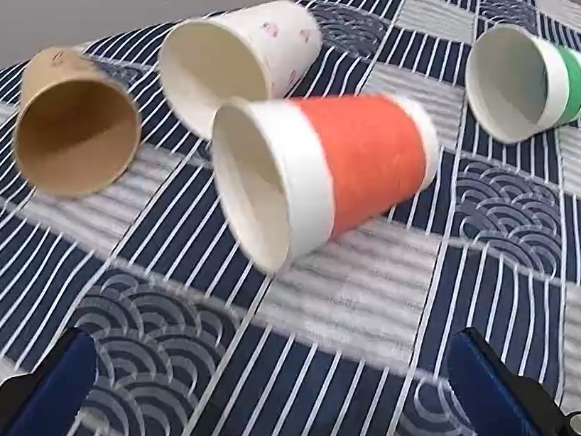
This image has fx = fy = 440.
What horizontal direction, left or right, takes the orange-banded white paper cup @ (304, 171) to the tan mug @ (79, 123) in this picture?
Answer: left
Does the orange-banded white paper cup have a width above 8 cm?
Answer: no
hey, quick one: if someone slid the orange-banded white paper cup over to the tan mug, would it be getting closer to the camera or farther from it?
Answer: farther
